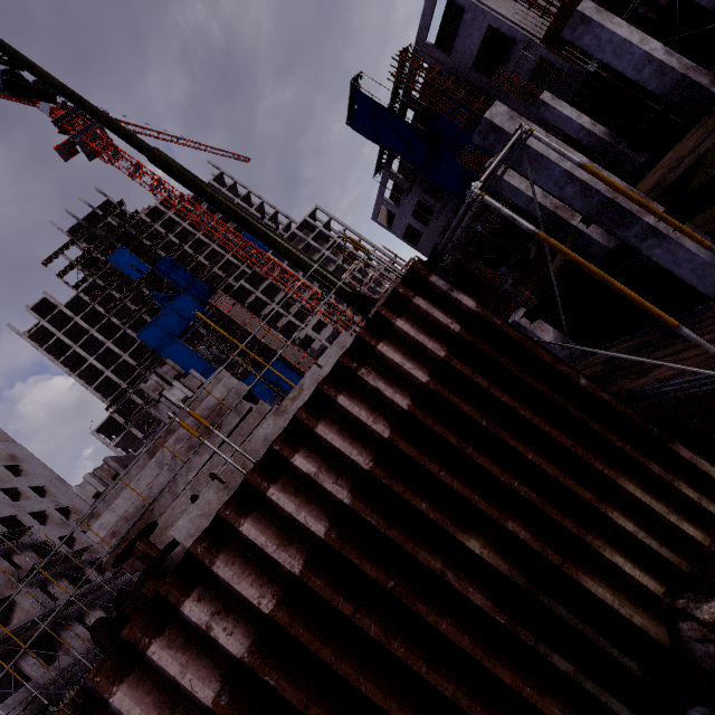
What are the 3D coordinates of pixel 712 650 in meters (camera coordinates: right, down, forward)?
(4.12, 3.41, 4.16)

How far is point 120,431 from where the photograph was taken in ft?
217

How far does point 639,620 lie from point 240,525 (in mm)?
5315

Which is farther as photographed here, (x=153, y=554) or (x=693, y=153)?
(x=693, y=153)

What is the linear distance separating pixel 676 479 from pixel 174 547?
8260mm

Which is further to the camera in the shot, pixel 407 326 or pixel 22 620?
pixel 22 620

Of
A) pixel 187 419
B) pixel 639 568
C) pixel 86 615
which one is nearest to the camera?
pixel 639 568

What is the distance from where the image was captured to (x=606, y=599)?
4.70m

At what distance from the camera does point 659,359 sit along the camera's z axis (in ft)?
19.0

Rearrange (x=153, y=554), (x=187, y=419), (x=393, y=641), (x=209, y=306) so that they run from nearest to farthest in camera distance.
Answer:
(x=393, y=641) → (x=153, y=554) → (x=187, y=419) → (x=209, y=306)

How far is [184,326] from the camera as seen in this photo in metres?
68.1

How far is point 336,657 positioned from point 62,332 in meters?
83.9

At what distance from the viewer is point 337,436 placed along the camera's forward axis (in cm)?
489

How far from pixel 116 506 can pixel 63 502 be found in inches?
1915

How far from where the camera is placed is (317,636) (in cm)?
420

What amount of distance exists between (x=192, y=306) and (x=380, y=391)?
72.7m

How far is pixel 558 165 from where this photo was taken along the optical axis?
742 centimetres

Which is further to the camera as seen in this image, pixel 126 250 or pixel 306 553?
pixel 126 250

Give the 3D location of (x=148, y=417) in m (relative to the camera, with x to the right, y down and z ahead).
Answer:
(-36.90, 10.53, 62.97)

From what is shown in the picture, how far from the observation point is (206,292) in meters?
70.7

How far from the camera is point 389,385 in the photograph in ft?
17.1

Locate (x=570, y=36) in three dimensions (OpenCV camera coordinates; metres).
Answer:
(5.68, -8.57, 9.54)

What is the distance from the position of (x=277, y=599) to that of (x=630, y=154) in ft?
65.7
